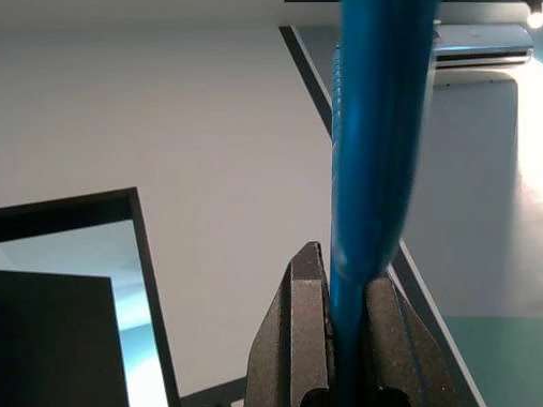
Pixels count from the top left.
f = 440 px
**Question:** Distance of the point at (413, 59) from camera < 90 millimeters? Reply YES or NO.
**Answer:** YES

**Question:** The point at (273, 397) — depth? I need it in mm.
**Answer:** 66 millimeters

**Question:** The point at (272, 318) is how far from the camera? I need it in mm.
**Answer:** 78 millimeters

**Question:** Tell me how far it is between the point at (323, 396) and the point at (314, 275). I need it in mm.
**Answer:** 24 millimeters

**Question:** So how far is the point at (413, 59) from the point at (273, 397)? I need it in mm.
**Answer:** 52 millimeters

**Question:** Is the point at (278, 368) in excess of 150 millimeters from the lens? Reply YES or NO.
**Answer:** NO

